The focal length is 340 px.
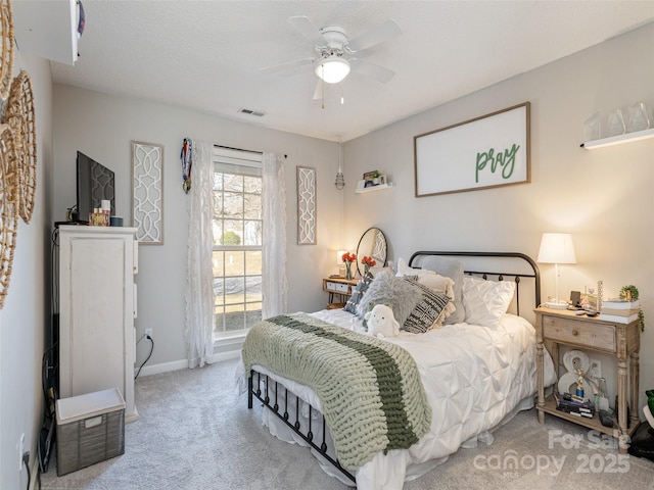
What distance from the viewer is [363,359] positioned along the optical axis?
1826 millimetres

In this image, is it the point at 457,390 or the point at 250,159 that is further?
the point at 250,159

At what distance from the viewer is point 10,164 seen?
1.19 m

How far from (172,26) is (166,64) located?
561mm

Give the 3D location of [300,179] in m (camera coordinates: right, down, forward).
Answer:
(-0.34, -0.86, 4.49)

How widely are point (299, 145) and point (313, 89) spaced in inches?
54.0

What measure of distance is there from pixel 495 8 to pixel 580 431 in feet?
9.17

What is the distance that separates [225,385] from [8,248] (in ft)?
7.76

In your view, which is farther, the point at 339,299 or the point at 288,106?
the point at 339,299

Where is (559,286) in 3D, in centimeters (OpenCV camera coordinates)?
(182, 32, 269)

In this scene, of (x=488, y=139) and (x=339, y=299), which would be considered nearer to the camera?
(x=488, y=139)

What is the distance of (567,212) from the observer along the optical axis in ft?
8.70

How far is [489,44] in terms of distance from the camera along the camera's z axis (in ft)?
8.02

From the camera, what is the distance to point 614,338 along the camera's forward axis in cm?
210

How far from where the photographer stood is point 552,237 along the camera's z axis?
2.49 meters

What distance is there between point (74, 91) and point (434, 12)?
3108mm

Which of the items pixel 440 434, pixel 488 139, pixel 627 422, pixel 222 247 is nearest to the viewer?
pixel 440 434

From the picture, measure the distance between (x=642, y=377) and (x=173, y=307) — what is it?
3912 millimetres

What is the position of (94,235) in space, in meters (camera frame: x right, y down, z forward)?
(-1.65, -0.07, 2.44)

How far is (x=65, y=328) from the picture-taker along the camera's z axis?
2.35 metres

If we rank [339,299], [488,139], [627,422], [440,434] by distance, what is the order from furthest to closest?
1. [339,299]
2. [488,139]
3. [627,422]
4. [440,434]

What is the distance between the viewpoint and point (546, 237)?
99.7 inches

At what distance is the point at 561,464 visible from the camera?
2.00 meters
